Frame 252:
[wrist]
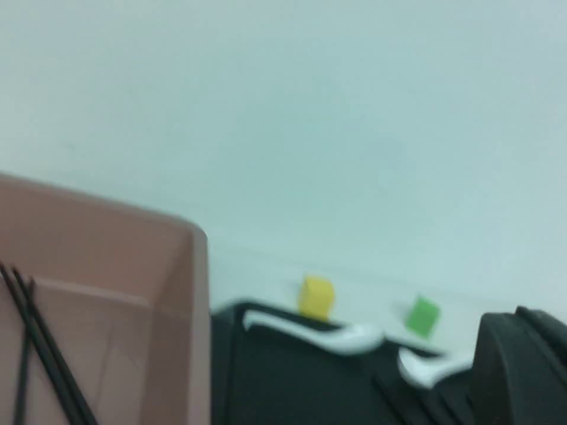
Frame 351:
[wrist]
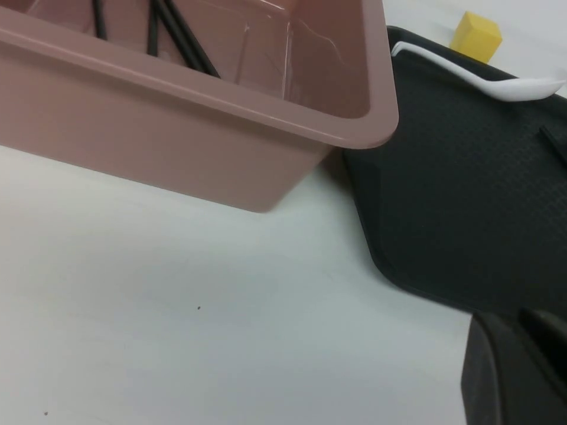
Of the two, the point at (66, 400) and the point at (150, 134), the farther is the point at (150, 134).
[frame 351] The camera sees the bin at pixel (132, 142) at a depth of 245 mm.
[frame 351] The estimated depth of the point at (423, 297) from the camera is 291 mm.
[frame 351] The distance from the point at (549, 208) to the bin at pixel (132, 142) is 307 mm.
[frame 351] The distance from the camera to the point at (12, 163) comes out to 260 mm.
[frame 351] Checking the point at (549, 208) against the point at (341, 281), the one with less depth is the point at (341, 281).
